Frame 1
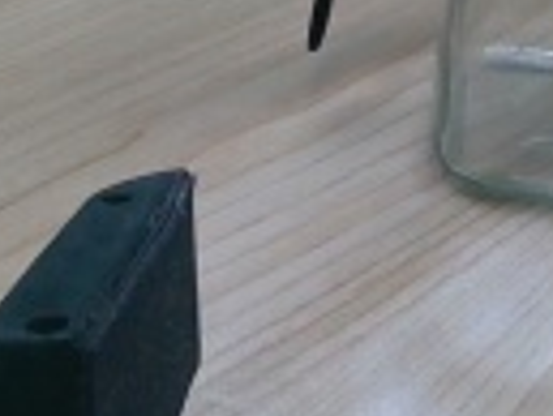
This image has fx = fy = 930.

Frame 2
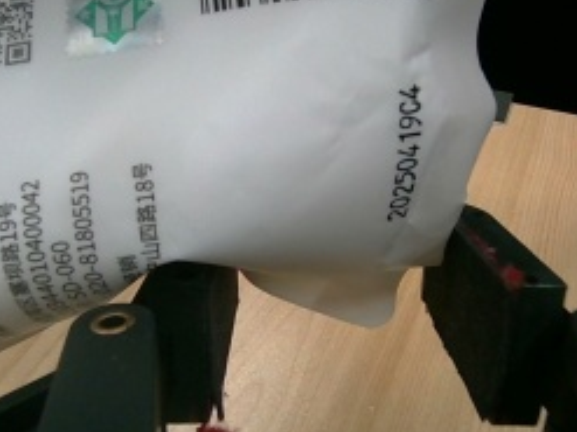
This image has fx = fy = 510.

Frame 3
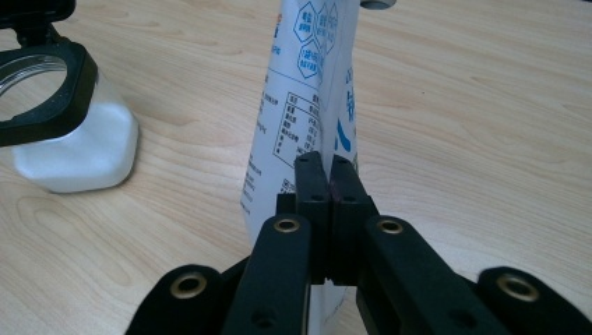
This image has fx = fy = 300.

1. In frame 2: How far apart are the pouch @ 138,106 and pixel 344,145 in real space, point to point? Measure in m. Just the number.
0.027
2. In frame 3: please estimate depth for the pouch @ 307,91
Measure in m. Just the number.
0.120
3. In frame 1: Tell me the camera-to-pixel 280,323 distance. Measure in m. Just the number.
0.184
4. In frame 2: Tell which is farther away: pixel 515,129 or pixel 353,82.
pixel 515,129
